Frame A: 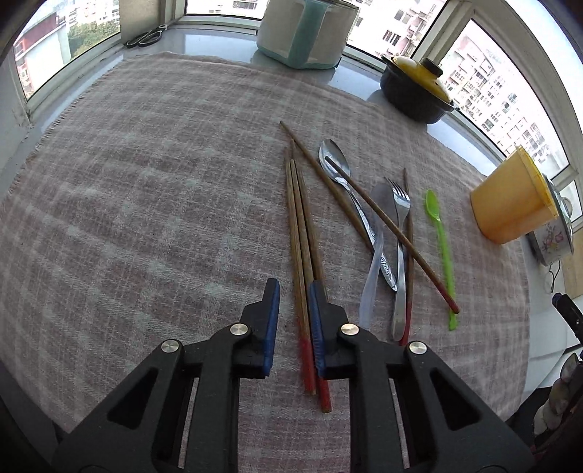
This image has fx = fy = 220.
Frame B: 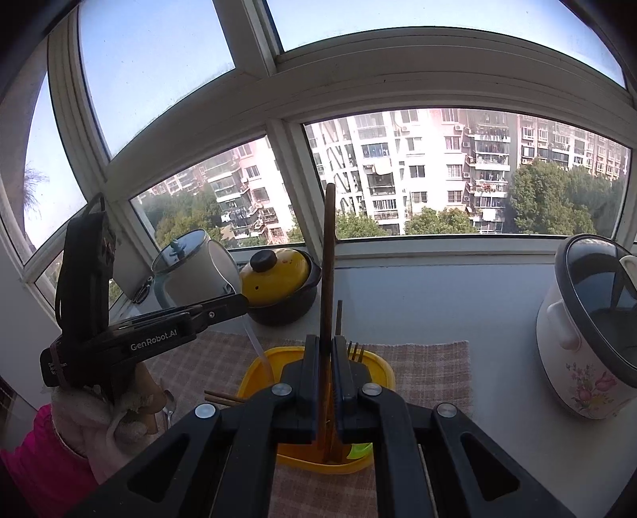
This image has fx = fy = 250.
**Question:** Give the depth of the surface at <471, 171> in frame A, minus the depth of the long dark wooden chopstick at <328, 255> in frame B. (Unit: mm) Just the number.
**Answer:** 224

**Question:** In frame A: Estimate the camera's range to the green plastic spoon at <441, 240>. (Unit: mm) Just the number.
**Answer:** 229

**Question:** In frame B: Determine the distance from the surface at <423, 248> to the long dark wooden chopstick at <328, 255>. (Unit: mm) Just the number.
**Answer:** 432

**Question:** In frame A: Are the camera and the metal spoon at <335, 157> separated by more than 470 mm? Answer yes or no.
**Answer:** no

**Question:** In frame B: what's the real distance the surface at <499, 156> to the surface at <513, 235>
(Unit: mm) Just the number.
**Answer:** 190

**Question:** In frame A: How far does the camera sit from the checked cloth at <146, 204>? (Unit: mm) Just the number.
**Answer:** 159

